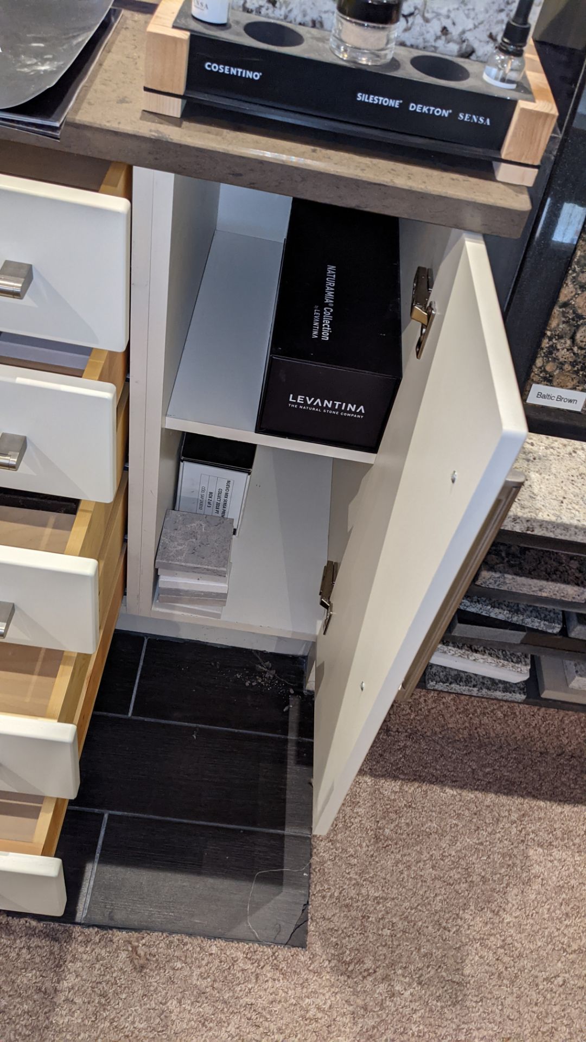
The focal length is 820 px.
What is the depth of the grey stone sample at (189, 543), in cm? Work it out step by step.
Endpoints: (158, 544), (231, 544)
Physical size ≈ 10.4 cm
Size in pixels = 231 − 158 = 73 px
Depth = focal length × physical size / size in pixels = 820 × 10.4 / 73 = 116.8 cm
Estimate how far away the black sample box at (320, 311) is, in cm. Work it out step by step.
Endpoints: (357, 211), (321, 444)
Physical size ≈ 28.5 cm
Size in pixels = √((357 − 321)² + (444 − 211)²) = 236 px
Depth = focal length × physical size / size in pixels = 820 × 28.5 / 236 = 99.0 cm
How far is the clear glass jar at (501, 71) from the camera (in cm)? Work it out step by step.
Endpoints: (485, 64), (523, 75)
Physical size ≈ 3.3 cm
Size in pixels = √((523 − 485)² + (75 − 64)²) = 40 px
Depth = focal length × physical size / size in pixels = 820 × 3.3 / 40 = 67.7 cm
